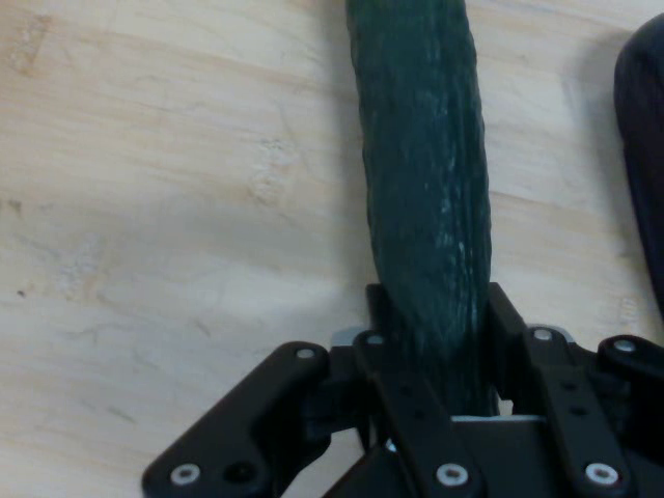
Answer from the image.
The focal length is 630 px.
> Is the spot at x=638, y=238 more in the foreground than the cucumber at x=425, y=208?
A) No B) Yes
A
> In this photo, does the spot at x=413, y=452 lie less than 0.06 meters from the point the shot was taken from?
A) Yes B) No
B
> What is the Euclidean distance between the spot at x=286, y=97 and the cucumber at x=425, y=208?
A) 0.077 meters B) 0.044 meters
A
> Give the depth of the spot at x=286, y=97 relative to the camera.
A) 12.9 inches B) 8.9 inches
B
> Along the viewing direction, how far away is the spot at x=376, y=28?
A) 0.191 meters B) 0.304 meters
A
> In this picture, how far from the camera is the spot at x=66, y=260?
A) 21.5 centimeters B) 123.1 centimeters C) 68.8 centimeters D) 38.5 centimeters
A
